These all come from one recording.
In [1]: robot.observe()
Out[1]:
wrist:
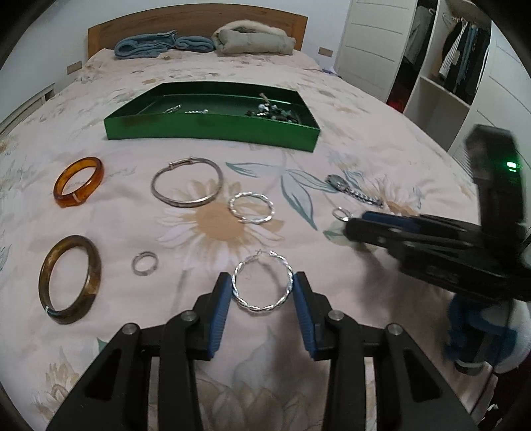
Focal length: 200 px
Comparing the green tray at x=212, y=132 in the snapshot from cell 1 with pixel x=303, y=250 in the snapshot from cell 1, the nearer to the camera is pixel x=303, y=250 in the snapshot from cell 1.
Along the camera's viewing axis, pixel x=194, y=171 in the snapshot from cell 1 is 7.6 inches out.
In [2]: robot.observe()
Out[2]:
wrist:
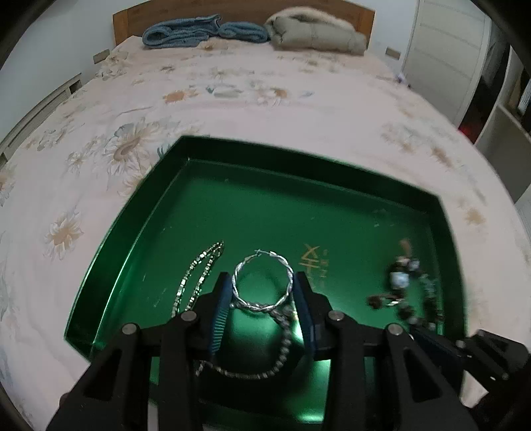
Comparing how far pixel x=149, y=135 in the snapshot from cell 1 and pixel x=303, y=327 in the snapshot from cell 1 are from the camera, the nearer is pixel x=303, y=327 in the snapshot from cell 1.
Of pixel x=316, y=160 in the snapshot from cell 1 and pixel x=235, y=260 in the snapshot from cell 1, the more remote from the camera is pixel x=316, y=160 in the snapshot from cell 1.
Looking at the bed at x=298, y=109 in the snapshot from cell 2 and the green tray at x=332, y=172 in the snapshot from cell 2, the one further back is the bed.
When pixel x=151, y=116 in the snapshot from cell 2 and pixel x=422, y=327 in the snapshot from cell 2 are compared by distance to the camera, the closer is pixel x=422, y=327 in the snapshot from cell 2.
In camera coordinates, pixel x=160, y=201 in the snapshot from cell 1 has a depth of 6.4 inches.
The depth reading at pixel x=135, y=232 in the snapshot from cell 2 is 6.0 inches.
